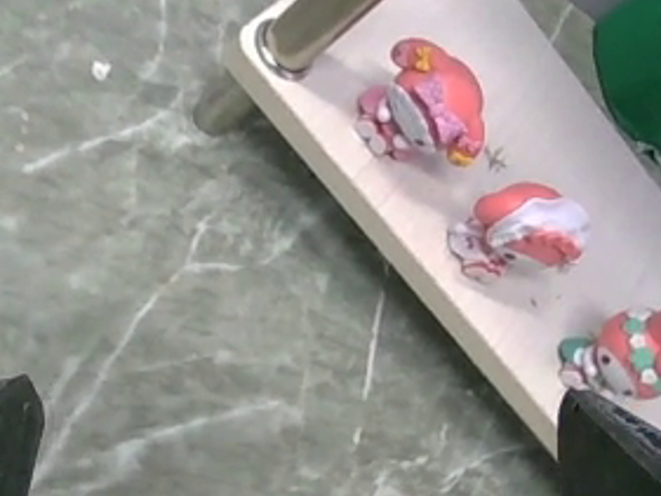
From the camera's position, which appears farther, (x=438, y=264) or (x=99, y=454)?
(x=438, y=264)

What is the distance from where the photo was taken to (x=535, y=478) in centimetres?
51.6

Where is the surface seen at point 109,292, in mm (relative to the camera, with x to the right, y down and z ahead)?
(-97, 20, 404)

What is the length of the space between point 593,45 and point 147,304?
0.444 meters

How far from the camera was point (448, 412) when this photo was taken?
49.4cm

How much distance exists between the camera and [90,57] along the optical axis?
0.441 m

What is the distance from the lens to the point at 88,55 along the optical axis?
1.444ft

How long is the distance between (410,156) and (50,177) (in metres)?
0.167

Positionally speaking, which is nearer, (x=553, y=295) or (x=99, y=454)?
(x=99, y=454)

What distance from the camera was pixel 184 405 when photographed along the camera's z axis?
407mm

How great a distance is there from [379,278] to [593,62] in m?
0.307

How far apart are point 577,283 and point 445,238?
9.4cm

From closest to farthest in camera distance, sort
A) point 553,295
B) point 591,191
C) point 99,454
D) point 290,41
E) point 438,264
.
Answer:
point 99,454
point 290,41
point 438,264
point 553,295
point 591,191

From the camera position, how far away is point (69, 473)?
367 millimetres

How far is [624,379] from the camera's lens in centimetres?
43.0

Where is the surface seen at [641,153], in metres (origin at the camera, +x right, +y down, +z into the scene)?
(0.233, -0.070, 0.692)

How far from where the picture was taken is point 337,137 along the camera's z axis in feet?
1.393

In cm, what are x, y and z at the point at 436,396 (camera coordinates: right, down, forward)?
(5.7, 8.0, 49.4)

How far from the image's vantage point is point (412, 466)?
46.8 cm

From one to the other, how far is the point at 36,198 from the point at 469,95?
192mm

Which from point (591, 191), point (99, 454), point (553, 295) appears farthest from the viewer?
point (591, 191)

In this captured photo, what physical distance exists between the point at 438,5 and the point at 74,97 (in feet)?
0.658

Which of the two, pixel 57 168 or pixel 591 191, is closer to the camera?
pixel 57 168
